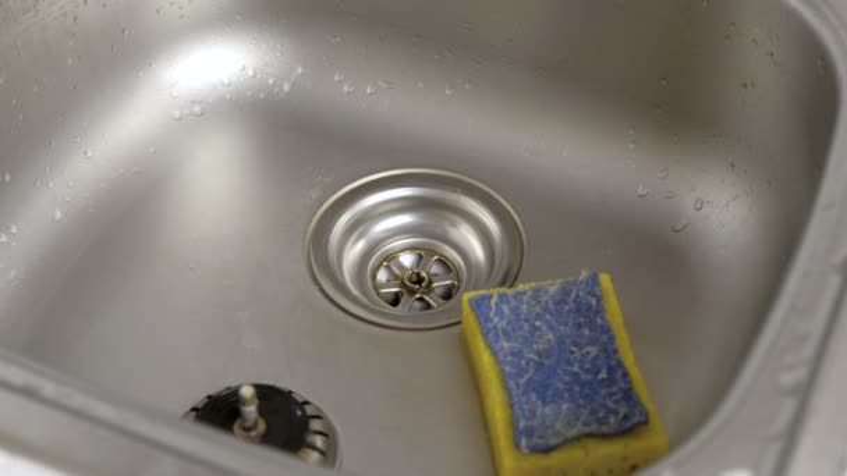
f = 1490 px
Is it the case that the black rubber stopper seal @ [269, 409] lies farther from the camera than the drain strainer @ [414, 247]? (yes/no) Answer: No
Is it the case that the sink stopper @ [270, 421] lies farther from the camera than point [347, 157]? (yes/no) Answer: No
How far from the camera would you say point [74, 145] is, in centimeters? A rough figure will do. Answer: Maybe 81 cm.
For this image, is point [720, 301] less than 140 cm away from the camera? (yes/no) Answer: Yes
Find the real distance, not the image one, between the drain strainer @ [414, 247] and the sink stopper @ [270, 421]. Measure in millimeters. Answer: 158 mm
